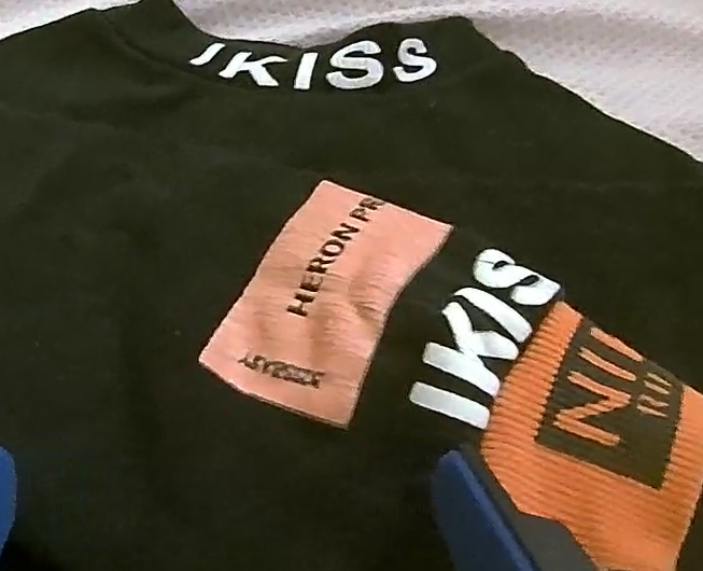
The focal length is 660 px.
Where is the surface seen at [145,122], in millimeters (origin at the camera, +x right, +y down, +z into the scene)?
(-71, -58, 220)

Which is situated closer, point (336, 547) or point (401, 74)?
point (336, 547)

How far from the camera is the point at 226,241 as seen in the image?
6.96 inches

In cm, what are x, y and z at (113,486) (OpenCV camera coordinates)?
(-4.8, 4.2, 12.7)

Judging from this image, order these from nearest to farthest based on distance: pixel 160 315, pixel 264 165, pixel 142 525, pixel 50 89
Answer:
pixel 142 525, pixel 160 315, pixel 264 165, pixel 50 89

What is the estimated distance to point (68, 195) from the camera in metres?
0.190

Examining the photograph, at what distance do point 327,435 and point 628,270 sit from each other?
103 millimetres

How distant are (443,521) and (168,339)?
81 mm

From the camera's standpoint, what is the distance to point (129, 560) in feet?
0.378

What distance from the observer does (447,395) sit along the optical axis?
145 mm

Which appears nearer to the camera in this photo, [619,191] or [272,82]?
[619,191]

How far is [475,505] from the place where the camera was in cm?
10.0

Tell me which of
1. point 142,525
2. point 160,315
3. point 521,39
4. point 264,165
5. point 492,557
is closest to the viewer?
point 492,557

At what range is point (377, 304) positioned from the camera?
6.24 inches

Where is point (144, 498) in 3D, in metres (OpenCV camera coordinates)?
(-0.041, 0.044, 0.126)

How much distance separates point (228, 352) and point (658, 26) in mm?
240

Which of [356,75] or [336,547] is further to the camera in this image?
[356,75]

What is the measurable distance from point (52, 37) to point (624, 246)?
0.236 m

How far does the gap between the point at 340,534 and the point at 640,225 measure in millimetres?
134

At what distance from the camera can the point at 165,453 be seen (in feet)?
0.446

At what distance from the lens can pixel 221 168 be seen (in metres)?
0.201

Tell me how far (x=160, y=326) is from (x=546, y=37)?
0.645 ft

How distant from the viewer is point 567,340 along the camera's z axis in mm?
154
